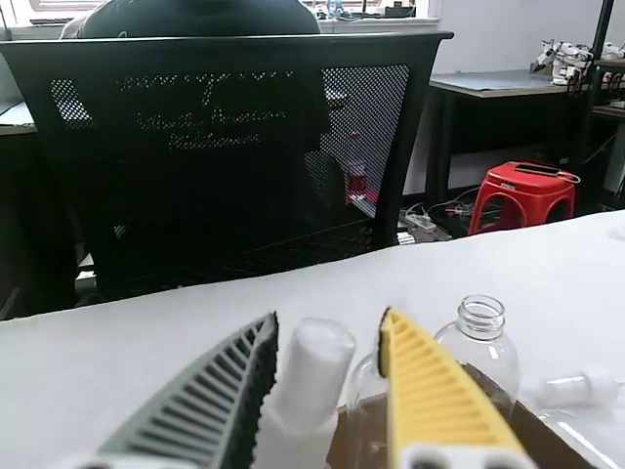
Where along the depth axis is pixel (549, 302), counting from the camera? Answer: 37.4 cm
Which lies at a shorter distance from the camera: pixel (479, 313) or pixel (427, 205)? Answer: pixel (479, 313)
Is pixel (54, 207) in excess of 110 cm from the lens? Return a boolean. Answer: true
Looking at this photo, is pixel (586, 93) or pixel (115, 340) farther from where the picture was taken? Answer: pixel (586, 93)
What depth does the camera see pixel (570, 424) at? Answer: 26.3 cm
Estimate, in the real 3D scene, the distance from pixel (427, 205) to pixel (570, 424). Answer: 222.8 cm
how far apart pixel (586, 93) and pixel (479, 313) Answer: 203.5 cm
